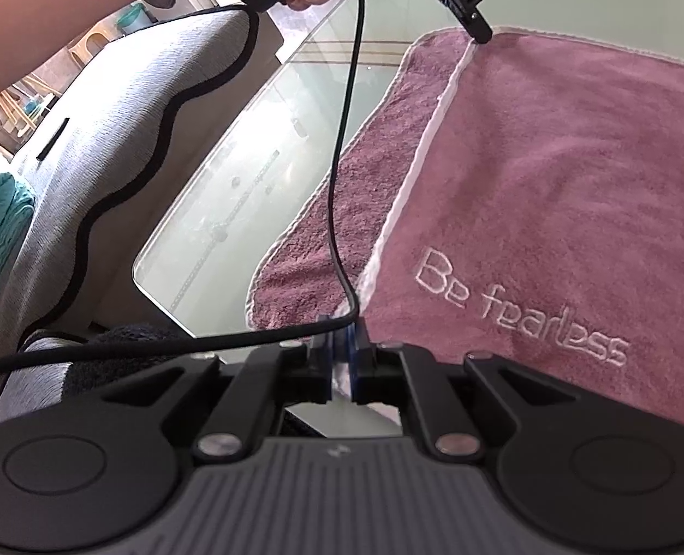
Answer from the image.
Depth to the surface at (552, 152), please. (Unit: millimetres)

approx. 220 mm

Do you see a pink towel anywhere? True or false?

true

how far away is the surface at (352, 198) from the camera in this shot
(Unit: millimetres)

approx. 268 mm

